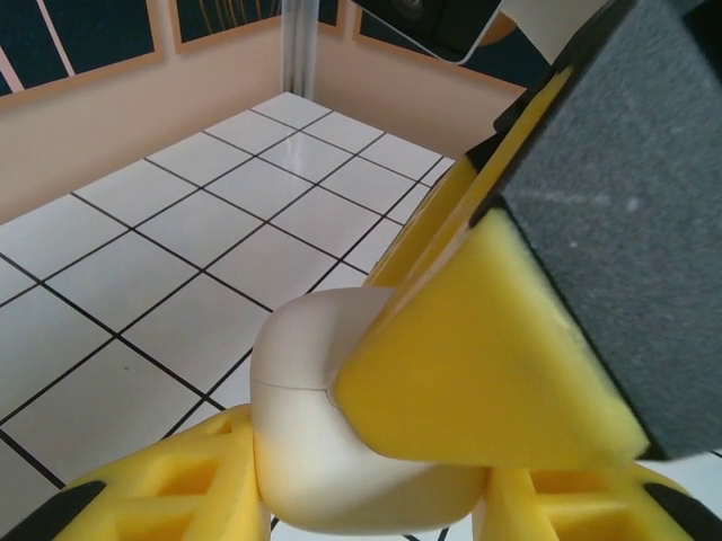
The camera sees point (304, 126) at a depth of 68 centimetres.
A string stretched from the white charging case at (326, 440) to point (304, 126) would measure 66 centimetres.
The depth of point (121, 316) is 39 centimetres.
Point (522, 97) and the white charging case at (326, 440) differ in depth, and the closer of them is the white charging case at (326, 440).
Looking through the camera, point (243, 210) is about 52 centimetres away.
